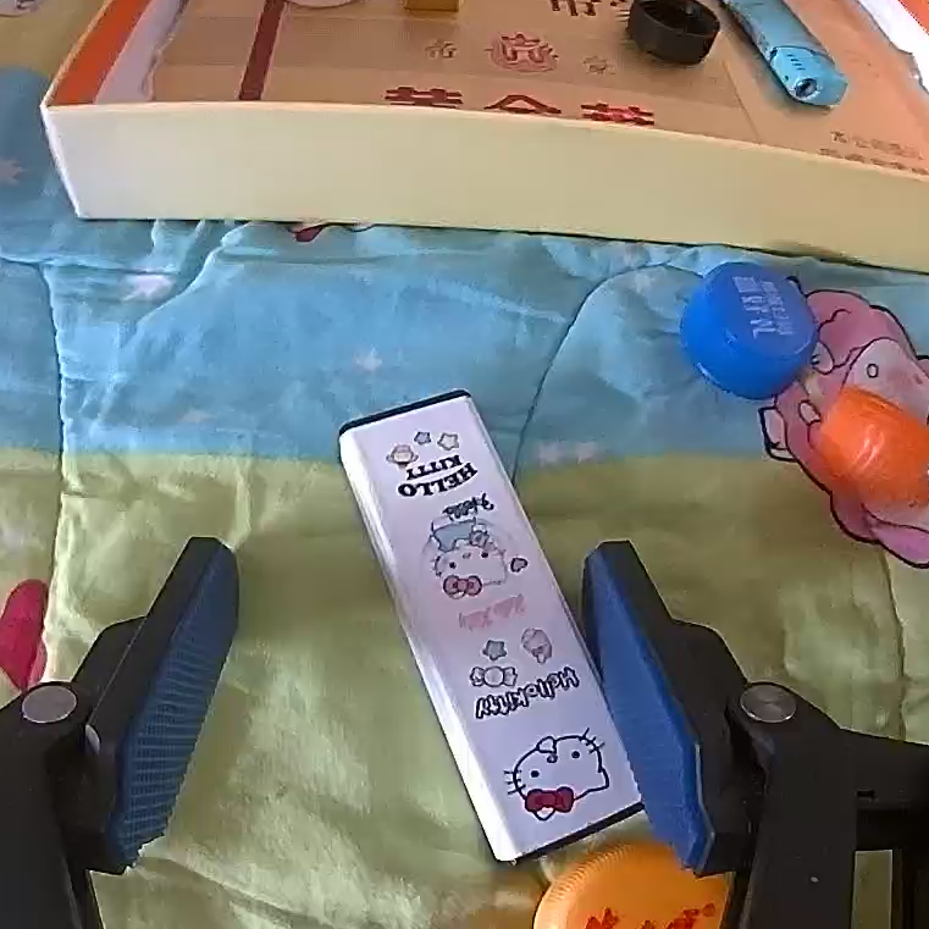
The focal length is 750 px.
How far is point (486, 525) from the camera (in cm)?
12.1
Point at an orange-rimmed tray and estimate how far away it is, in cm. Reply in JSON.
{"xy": [553, 191], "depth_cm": 16.1}
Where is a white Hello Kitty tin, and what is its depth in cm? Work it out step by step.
Position in the image: (492, 636)
Endpoints: (411, 652), (563, 594)
Size in pixels = sqrt((563 - 411)^2 + (652 - 594)^2) = 163 px
True size ≈ 2.6 cm
Depth = focal length * true size / size in pixels = 750 * 2.6 / 163 = 12.0 cm
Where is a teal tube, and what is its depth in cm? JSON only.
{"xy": [779, 32], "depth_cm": 22.3}
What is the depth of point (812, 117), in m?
0.215
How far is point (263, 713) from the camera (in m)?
0.109
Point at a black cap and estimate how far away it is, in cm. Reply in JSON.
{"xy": [672, 26], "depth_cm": 22.8}
